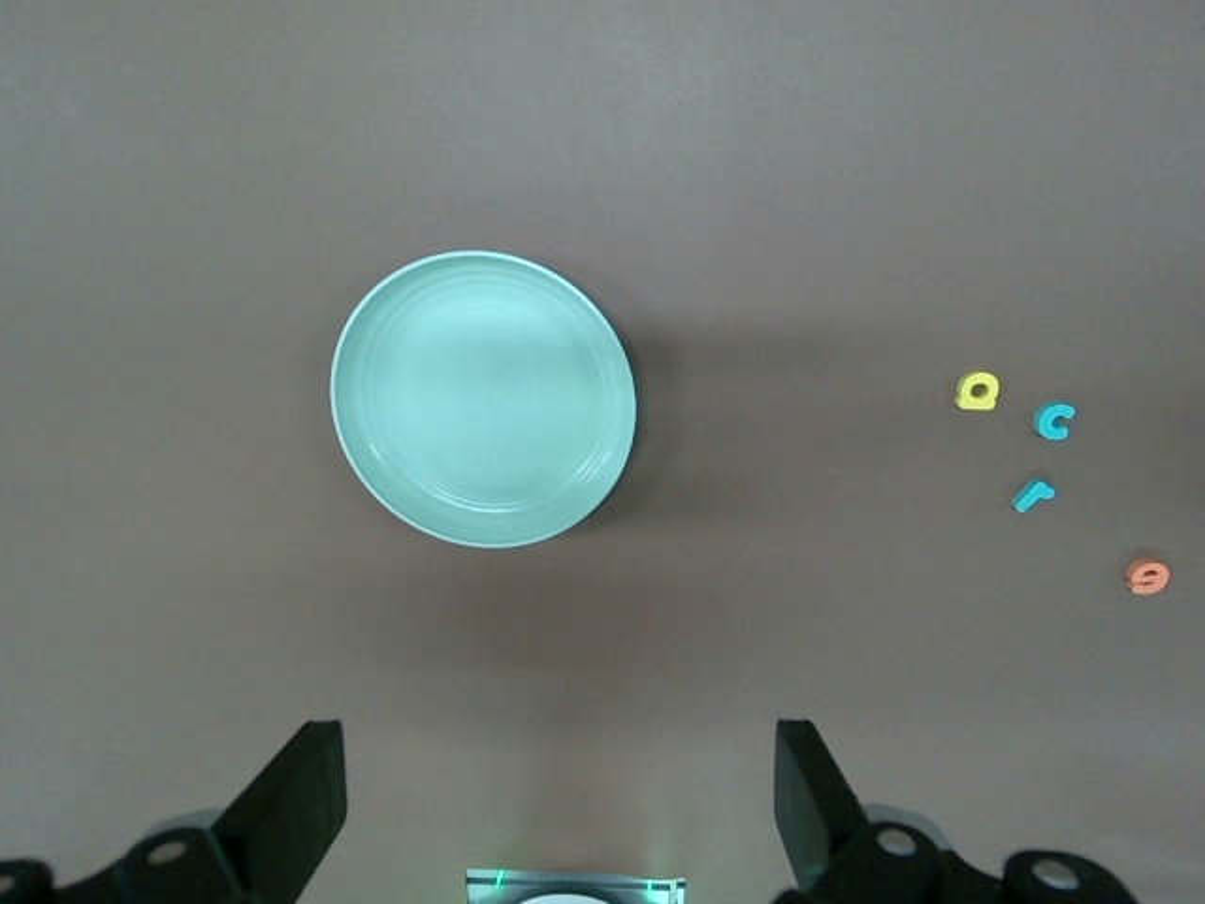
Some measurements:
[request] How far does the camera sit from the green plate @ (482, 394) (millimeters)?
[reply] about 490 millimeters
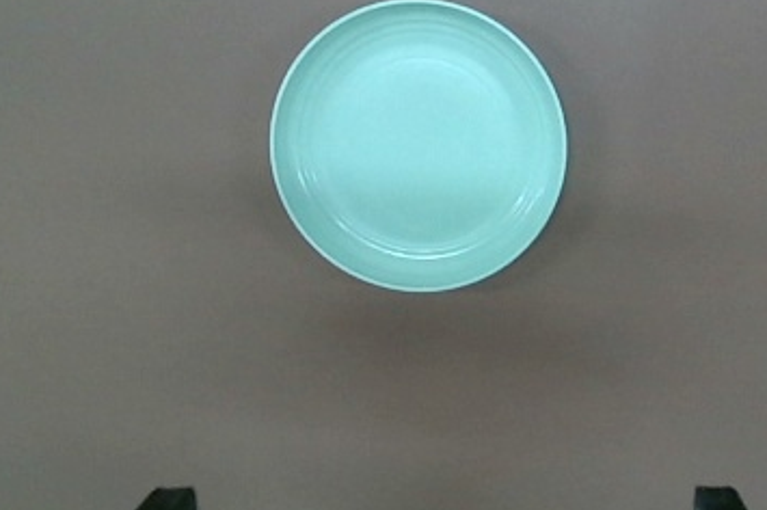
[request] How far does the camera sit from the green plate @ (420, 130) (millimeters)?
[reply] about 578 millimeters
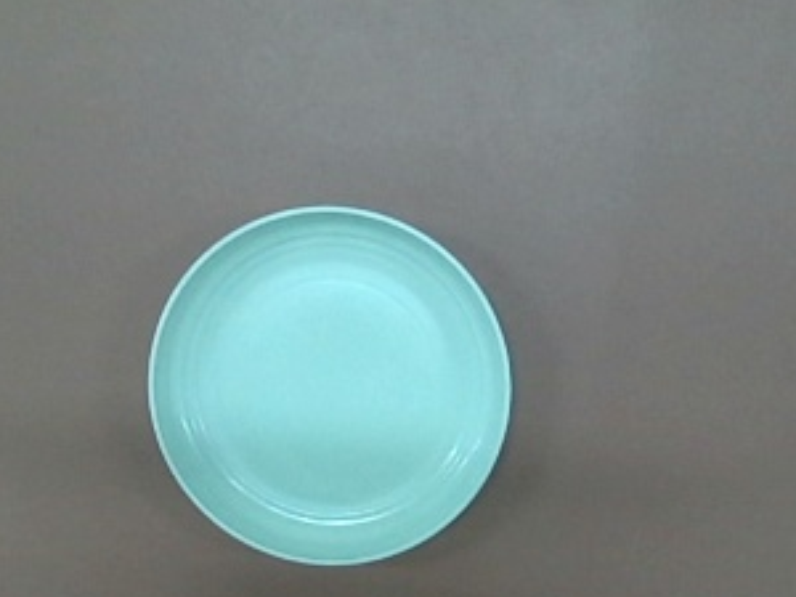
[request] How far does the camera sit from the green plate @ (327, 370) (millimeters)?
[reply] about 581 millimeters
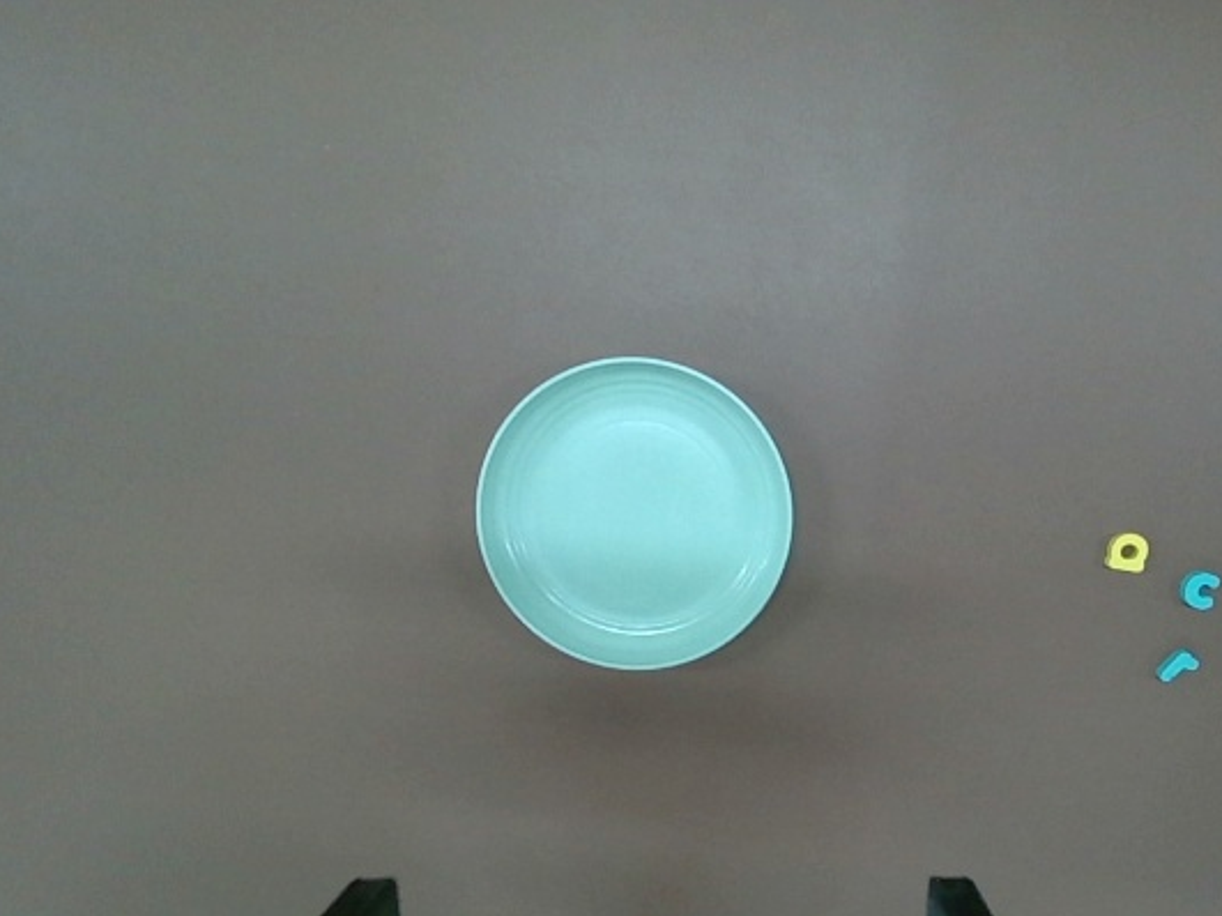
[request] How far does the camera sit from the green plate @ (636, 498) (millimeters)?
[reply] about 578 millimeters
